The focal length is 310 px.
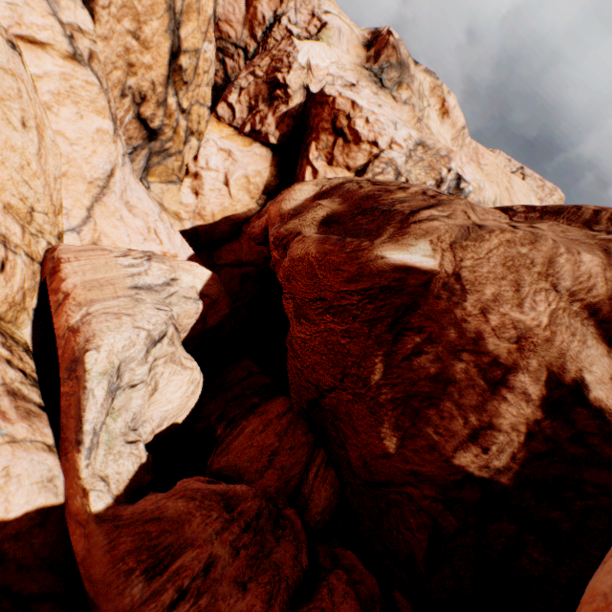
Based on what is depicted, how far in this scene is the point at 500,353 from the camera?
26.7 feet

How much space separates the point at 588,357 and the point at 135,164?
26926 millimetres

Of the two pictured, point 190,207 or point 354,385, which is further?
point 190,207

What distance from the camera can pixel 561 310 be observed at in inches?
338

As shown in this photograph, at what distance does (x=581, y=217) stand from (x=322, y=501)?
700 inches

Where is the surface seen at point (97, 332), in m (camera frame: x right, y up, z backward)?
(-5.89, -0.74, -8.62)

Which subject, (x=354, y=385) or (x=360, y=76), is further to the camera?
(x=360, y=76)

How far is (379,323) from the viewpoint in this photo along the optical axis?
379 inches

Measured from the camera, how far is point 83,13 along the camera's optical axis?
13023mm

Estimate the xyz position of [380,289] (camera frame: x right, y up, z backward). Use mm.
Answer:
(2342, 529, -9672)

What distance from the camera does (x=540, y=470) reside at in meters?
8.48

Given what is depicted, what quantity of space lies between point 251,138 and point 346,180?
15128mm

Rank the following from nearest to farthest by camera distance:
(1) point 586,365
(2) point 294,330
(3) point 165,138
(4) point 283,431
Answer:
(1) point 586,365 < (2) point 294,330 < (4) point 283,431 < (3) point 165,138

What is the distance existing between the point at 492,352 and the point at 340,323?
4488 mm

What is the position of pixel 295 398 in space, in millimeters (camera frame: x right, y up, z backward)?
(-522, -4382, -14531)

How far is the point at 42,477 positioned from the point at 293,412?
10094 mm

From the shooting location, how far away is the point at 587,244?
10.6m

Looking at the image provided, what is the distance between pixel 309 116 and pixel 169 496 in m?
30.5

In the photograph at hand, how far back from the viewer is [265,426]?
14891 millimetres

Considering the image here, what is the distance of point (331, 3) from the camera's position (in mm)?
33250

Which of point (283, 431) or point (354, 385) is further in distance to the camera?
point (283, 431)

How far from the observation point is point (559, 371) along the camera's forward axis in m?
7.94

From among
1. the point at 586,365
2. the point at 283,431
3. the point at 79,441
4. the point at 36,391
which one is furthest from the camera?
the point at 283,431
